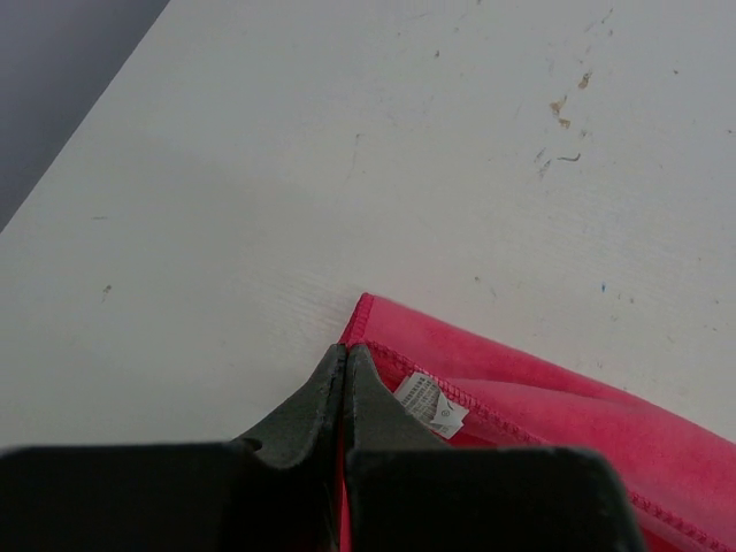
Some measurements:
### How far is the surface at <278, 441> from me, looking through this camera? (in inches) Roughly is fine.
3 in

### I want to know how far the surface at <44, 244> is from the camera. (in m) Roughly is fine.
0.27 m

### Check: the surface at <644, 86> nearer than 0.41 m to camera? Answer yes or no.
Yes

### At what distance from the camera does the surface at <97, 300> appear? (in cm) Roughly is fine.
26 cm

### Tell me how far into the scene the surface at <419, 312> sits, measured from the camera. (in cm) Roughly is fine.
26 cm

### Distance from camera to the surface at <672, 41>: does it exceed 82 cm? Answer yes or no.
No

